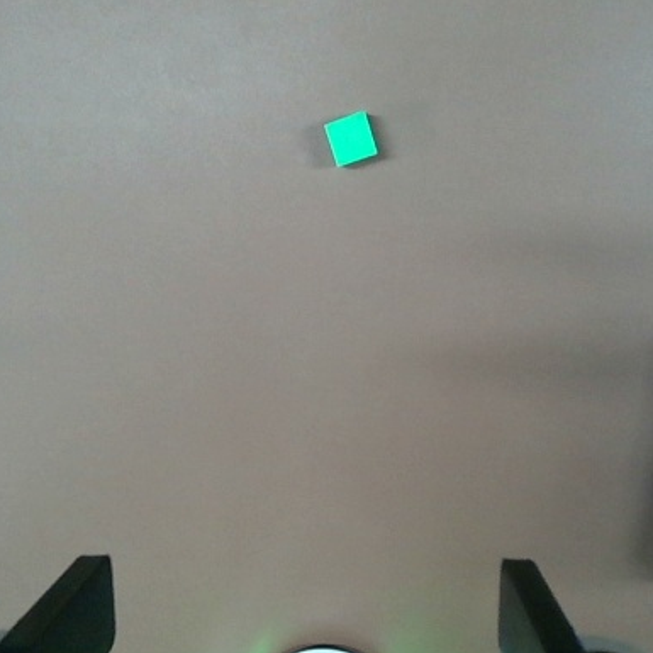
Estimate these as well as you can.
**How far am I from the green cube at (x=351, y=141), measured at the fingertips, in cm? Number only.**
44.6

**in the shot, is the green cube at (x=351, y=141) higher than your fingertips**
yes

